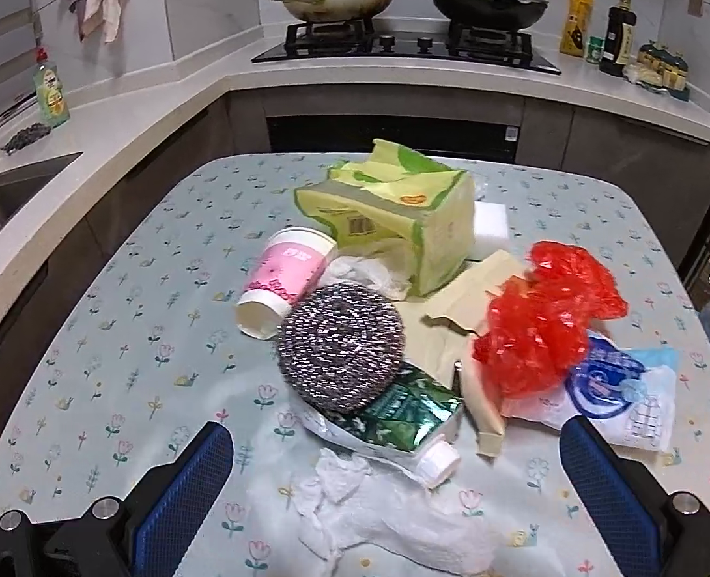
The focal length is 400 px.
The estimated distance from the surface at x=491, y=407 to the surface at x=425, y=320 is 90 millimetres.
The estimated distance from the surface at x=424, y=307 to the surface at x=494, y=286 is 58 millimetres.
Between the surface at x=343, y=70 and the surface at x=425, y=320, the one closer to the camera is the surface at x=425, y=320.
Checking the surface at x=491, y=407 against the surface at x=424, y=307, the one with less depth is the surface at x=491, y=407.
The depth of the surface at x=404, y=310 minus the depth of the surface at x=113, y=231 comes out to -233 millimetres.
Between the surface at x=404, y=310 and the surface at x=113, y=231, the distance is 500 millimetres.
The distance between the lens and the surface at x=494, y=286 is 306 millimetres.
